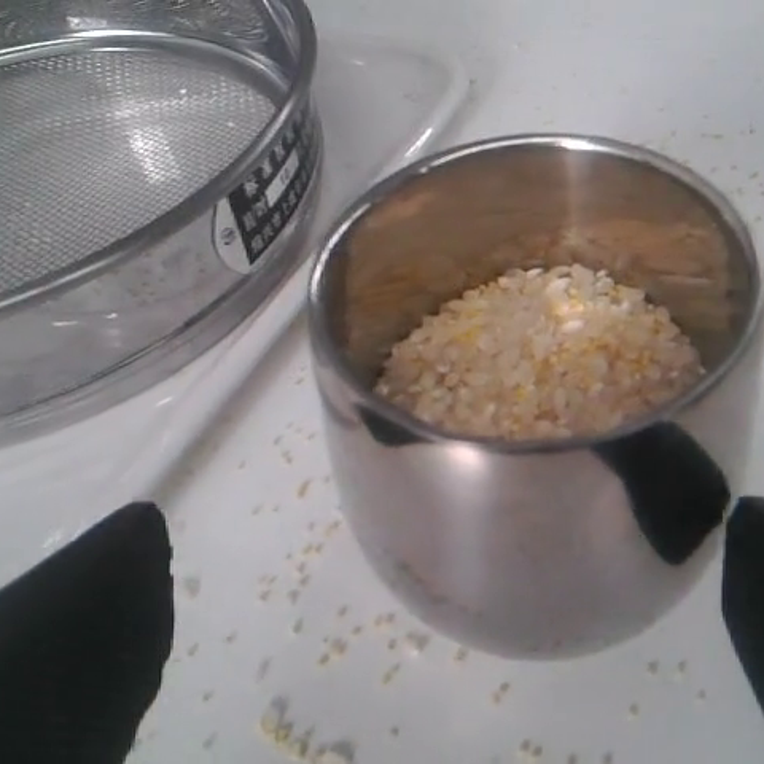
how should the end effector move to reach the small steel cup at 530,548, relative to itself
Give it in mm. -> 12 mm to the right; 6 mm up; 7 mm back
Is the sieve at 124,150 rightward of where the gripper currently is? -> no
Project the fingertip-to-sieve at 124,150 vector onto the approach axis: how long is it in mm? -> ~191 mm
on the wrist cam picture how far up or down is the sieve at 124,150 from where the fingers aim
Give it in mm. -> 38 mm up
